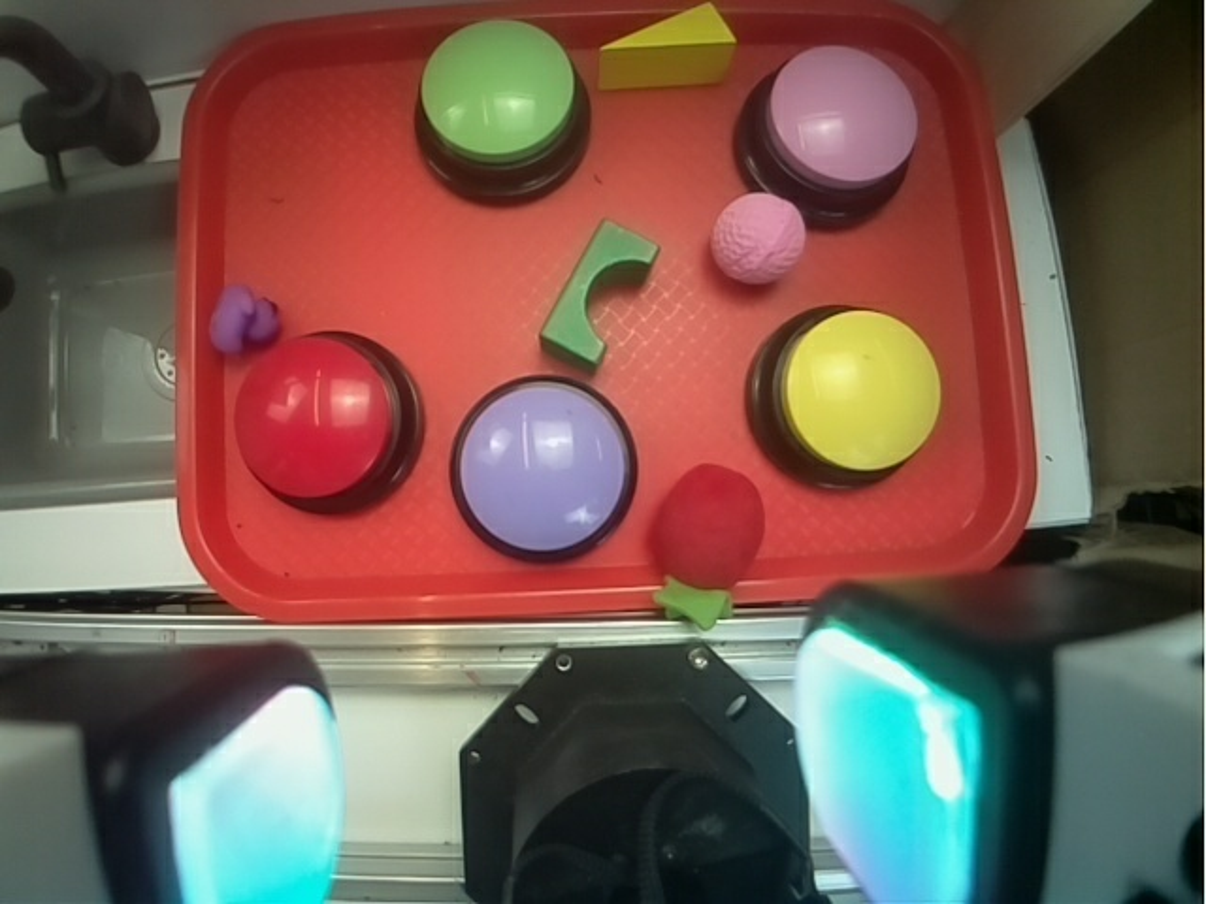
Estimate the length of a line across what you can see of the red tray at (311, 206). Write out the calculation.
True size ≈ 41.0 cm
Opposite edges: (180, 327), (1013, 283)
Size in the image = √((1013 − 180)² + (327 − 283)²) = 834 px
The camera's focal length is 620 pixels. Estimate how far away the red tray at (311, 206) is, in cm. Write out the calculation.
Depth = focal length × true size / size in the image = 620 × 41.0 / 834 = 30.5 cm
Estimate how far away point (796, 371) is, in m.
0.274
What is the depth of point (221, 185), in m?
0.307
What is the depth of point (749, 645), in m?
0.292
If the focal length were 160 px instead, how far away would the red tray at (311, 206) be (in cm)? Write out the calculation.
Depth = focal length × true size / size in the image = 160 × 41.0 / 834 = 7.9 cm
